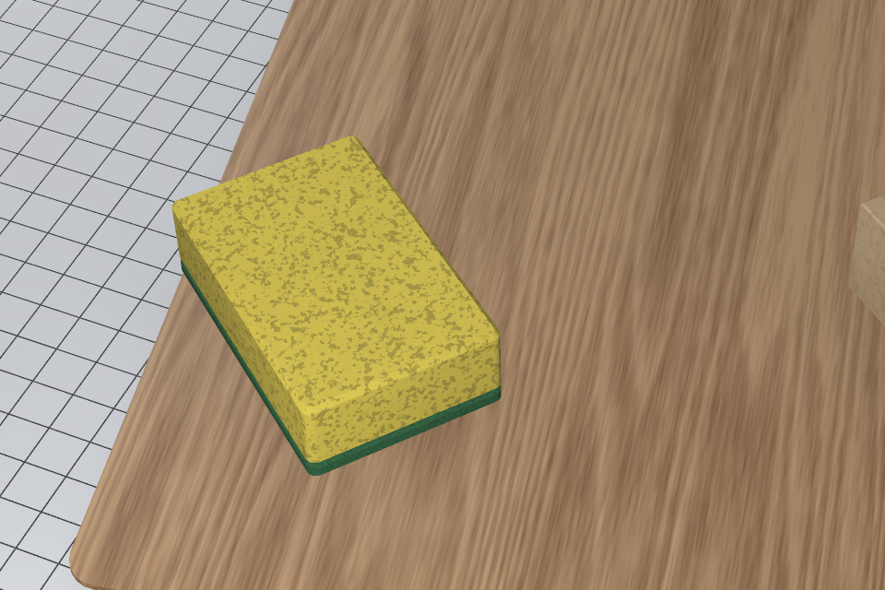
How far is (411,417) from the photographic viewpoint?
798 millimetres

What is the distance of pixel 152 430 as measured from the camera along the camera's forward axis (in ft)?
2.66

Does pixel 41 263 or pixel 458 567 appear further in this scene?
pixel 41 263

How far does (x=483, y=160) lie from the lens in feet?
2.95

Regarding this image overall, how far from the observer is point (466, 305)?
800 mm

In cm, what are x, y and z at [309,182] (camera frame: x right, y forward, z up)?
(-4.8, 84.3, 4.0)

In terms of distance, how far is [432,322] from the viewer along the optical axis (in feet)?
2.61

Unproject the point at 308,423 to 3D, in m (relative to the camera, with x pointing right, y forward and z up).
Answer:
(-0.044, 0.775, -0.042)

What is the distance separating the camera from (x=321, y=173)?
2.777ft

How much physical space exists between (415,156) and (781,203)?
140mm

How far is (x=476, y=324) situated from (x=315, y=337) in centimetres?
5.4

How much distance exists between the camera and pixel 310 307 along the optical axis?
802 millimetres

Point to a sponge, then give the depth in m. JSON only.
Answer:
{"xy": [337, 304], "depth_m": 0.802}

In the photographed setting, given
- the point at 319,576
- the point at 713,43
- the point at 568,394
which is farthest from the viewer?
the point at 713,43

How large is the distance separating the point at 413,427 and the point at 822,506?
0.14 metres

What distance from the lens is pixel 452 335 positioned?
0.79 m

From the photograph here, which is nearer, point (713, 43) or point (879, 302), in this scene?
point (879, 302)

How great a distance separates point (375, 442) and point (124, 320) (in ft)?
0.37
